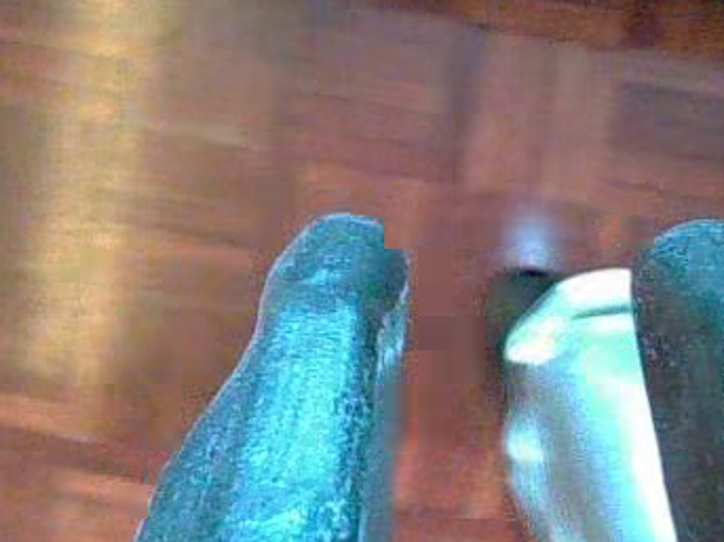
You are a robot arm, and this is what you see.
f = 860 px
In this picture, how far from the camera is the spot at pixel x=399, y=268? Roughly is fine.
Answer: Roughly 9 cm
What's the depth to the spot at pixel x=467, y=146? Roughly is fine.
Answer: Roughly 66 cm
What depth would a depth sensor at the camera report for the spot at pixel x=646, y=315? Roughly is fine.
Answer: Roughly 10 cm
distance camera the spot at pixel x=220, y=142
Roughly is fine.
Answer: Roughly 68 cm
Along the viewing direction, how far away is the spot at pixel x=497, y=70? Roughly is fine.
Answer: Roughly 66 cm
the depth at the spot at pixel x=72, y=264? Roughly is fine.
Answer: Roughly 70 cm
How far off is the spot at pixel x=13, y=9 from whoever took this picture? Roughly is fine.
Answer: Roughly 69 cm
How much is the distance from the spot at pixel x=497, y=70 to the spot at pixel x=467, y=146? Roughly is fine.
Answer: Roughly 6 cm
